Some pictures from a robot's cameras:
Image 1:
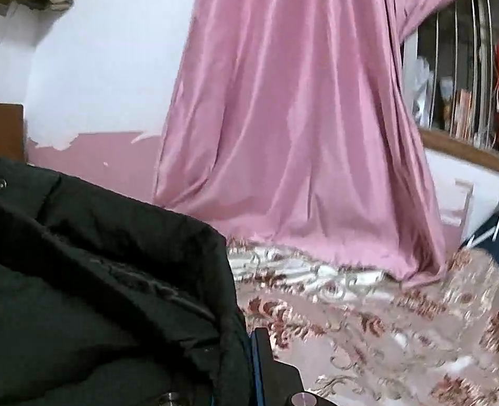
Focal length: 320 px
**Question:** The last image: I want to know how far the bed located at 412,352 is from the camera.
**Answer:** Roughly 0.576m.

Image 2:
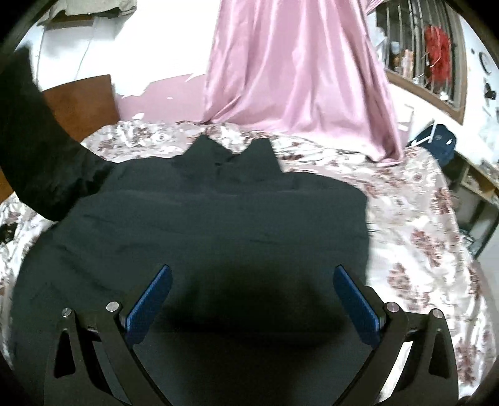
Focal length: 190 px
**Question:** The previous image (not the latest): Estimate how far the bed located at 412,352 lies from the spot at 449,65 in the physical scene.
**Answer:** It's about 1.171m.

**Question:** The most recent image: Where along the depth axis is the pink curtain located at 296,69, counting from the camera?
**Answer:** Somewhere near 0.781m.

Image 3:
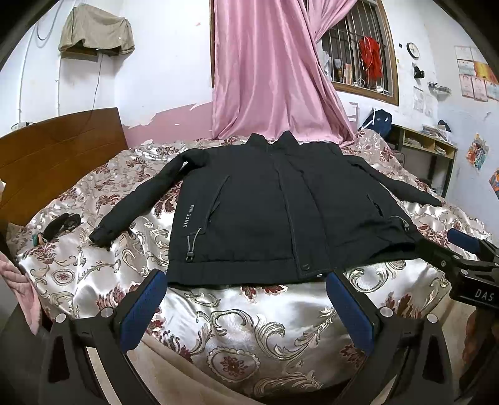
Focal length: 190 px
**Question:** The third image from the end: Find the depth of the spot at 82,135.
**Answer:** Somewhere near 1.368m.

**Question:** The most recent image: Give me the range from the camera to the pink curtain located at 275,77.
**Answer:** About 1.161m.

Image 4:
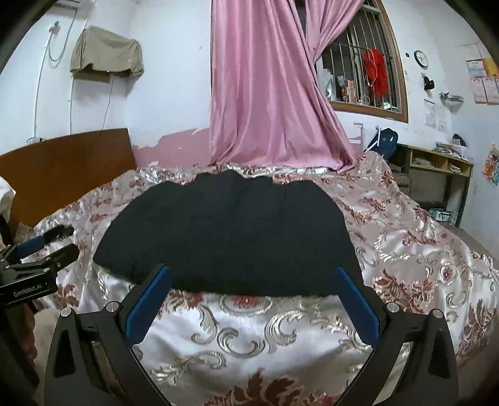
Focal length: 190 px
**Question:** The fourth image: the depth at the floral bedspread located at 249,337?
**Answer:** Close to 0.224m.

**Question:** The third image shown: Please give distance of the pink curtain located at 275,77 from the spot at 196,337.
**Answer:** 1.561m

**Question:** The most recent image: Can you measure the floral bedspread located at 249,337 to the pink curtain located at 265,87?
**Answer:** About 1.482m.

